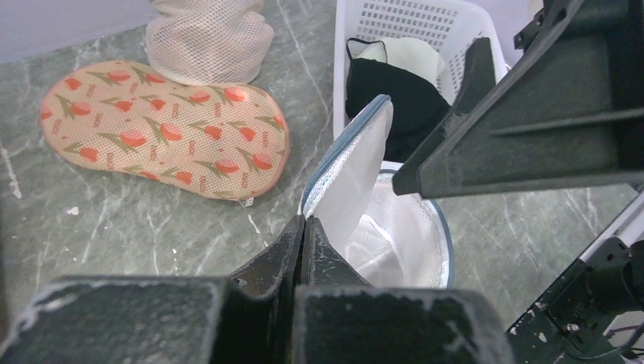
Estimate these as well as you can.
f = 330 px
The surface at (258,84) is at a depth of 53.6 cm.
The camera's distance to the surface at (411,44) comes out to 55.6 cm.
Seen from the camera, the surface at (279,54) lies at a depth of 57.2 cm.
From the viewpoint of this photo, the surface at (74,271) is 37.7 cm away.
From the viewpoint of this photo, the surface at (37,106) is 45.5 cm away.
